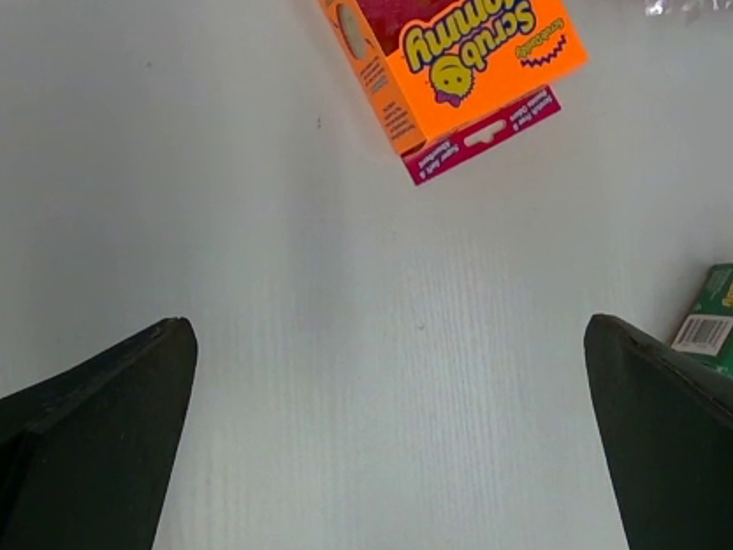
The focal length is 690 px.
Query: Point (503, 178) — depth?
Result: 37.5 centimetres.
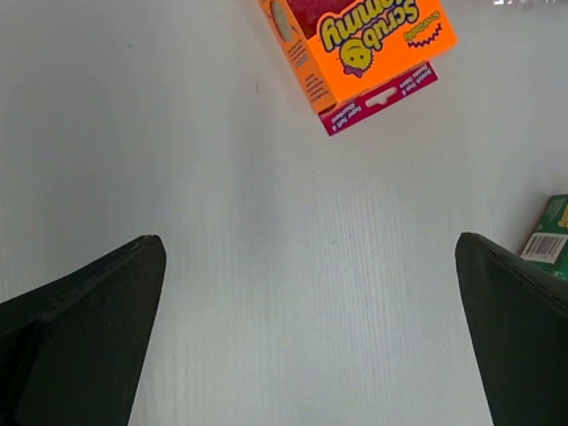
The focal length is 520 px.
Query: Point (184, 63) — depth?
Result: 33.2 centimetres.
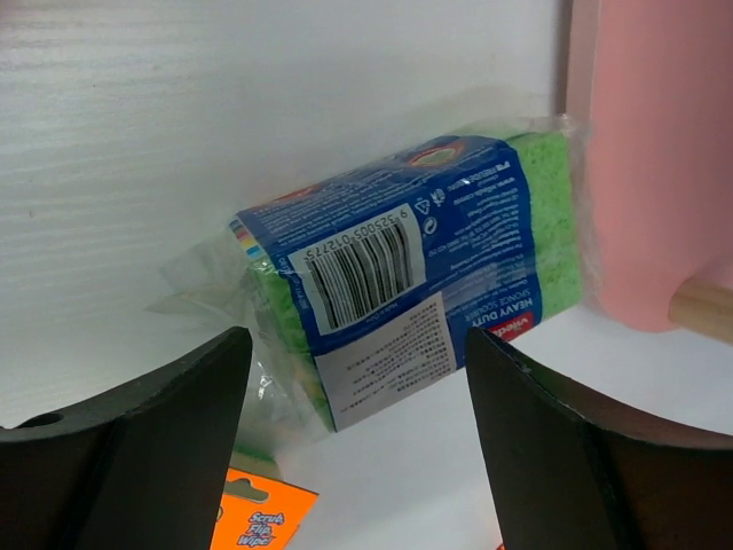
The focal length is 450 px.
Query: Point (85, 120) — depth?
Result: 15.2 centimetres.
